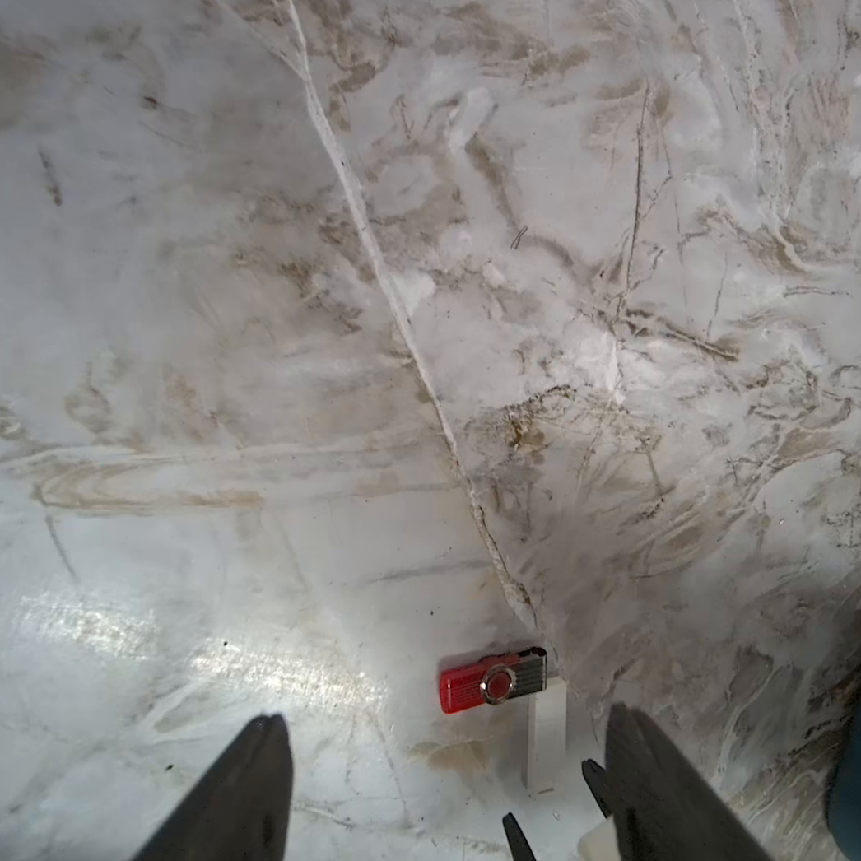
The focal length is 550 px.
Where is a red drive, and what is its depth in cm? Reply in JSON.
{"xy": [506, 677], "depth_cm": 25.9}
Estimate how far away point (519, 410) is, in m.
0.260
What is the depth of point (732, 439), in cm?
30.9
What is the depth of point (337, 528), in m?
0.235
